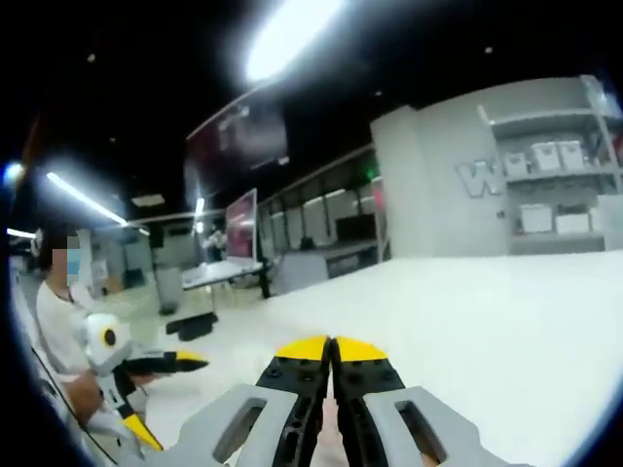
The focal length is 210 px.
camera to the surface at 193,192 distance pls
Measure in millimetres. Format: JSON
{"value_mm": 762}

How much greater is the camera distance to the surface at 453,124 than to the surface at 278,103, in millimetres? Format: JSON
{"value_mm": 1502}

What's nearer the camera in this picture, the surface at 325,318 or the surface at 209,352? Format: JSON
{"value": "surface at 209,352"}

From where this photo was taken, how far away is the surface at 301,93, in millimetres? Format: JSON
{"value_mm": 2206}

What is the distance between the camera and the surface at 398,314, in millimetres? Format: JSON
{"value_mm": 438}

